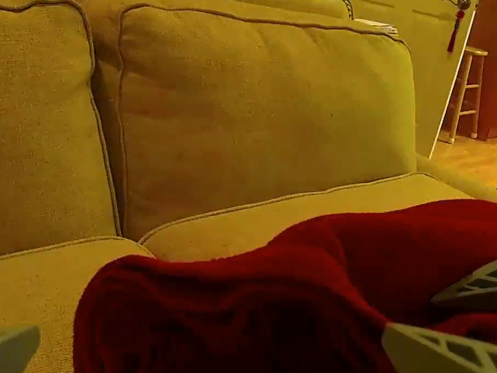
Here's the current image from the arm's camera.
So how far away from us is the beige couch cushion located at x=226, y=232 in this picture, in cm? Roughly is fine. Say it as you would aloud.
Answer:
Sixty-two centimetres
